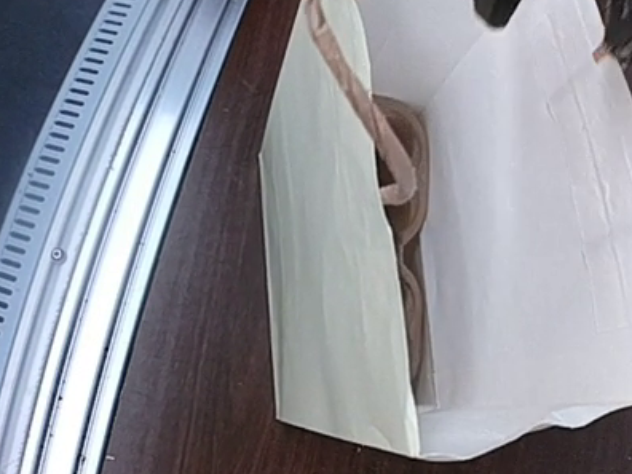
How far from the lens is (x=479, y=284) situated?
0.994ft

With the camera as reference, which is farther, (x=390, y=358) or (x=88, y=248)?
(x=88, y=248)

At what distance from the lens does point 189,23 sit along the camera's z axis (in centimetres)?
45.8

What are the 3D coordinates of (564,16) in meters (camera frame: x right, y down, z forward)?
(0.114, -0.101, 0.217)

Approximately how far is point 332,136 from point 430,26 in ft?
0.491

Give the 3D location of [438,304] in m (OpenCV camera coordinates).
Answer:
(0.082, 0.045, 0.356)

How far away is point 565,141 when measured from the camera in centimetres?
22.1

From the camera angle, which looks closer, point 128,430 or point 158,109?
point 128,430

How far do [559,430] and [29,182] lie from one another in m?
0.495

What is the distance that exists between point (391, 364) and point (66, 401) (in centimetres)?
30.3

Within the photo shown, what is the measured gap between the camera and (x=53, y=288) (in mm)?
372

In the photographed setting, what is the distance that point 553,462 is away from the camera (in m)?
0.417

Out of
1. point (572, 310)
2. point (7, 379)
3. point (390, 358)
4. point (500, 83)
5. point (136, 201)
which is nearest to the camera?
point (390, 358)

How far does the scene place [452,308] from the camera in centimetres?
33.8

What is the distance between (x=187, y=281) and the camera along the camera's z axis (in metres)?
0.397

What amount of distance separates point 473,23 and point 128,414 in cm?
34.4

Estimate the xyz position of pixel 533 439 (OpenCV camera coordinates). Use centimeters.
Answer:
(18.9, 17.3, 41.9)

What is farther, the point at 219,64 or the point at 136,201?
the point at 219,64

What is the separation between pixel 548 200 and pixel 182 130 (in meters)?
0.297

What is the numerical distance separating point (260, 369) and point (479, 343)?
0.548ft

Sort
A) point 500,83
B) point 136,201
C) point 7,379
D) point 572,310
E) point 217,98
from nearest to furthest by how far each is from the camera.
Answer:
point 572,310
point 500,83
point 7,379
point 136,201
point 217,98

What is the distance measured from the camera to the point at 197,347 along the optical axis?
15.16 inches

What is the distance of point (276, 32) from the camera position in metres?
0.475
